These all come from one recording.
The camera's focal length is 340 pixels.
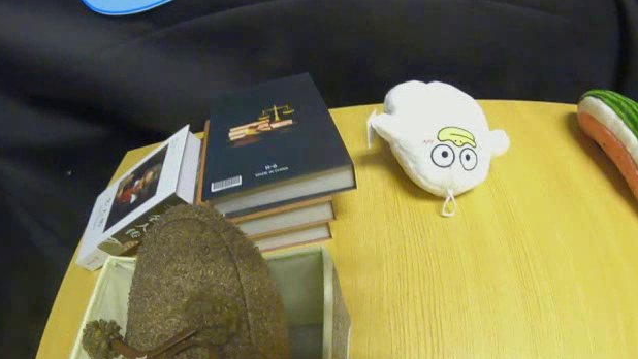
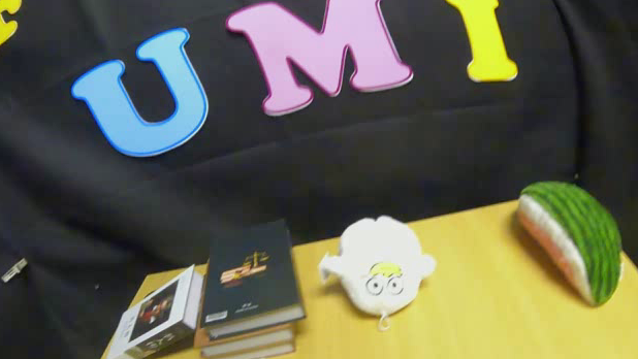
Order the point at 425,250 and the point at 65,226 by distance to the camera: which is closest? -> The point at 425,250 is closer to the camera.
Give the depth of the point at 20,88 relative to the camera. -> The point at 20,88 sits about 0.628 m away.
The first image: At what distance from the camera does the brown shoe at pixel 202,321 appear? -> Roughly 0.115 m from the viewpoint.
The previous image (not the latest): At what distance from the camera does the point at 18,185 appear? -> About 0.715 m from the camera.
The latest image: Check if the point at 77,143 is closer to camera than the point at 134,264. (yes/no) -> Yes.
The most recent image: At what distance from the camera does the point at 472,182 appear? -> It's roughly 0.892 m from the lens.
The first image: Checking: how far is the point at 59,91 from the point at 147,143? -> Straight line: 0.291 m.
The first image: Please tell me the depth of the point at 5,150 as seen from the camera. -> That's 0.662 m.
